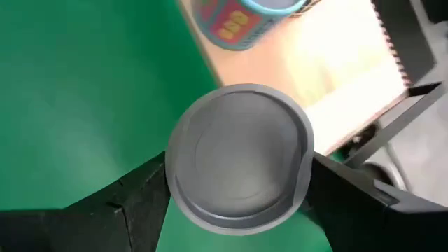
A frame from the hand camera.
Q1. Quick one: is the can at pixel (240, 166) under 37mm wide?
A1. No

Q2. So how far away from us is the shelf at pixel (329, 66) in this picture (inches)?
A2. 9in, roughly.

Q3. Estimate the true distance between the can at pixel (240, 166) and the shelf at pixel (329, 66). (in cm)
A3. 17cm

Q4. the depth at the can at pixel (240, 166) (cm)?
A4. Roughly 11cm.

